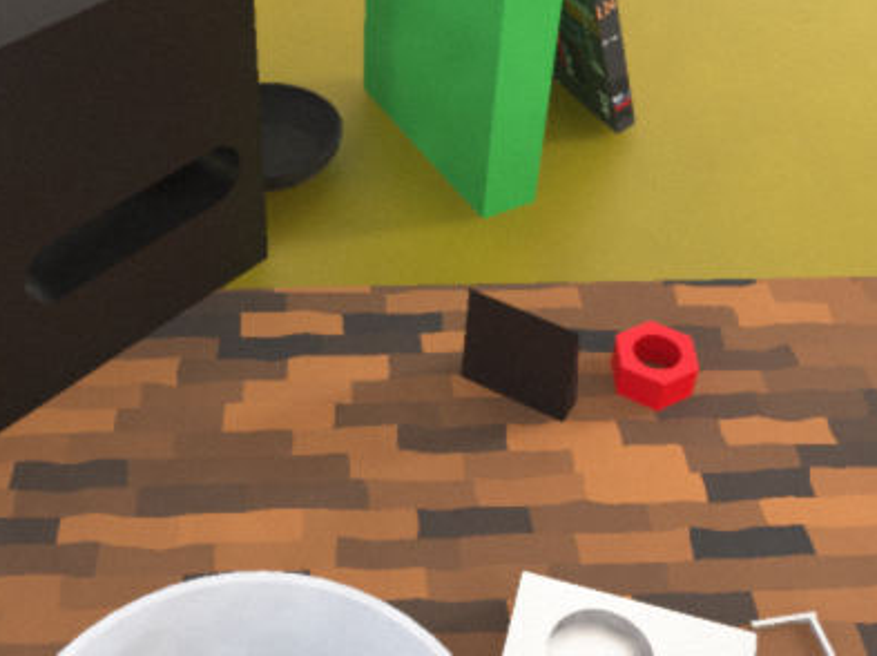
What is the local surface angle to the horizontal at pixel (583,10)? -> 72 degrees.
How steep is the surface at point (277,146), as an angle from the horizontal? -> 0 degrees.
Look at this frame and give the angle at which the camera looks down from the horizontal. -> 45 degrees.
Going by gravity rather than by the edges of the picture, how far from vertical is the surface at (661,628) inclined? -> 90 degrees.
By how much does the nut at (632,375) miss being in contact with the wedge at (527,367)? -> 18 millimeters.
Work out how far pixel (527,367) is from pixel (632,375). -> 46 millimeters.
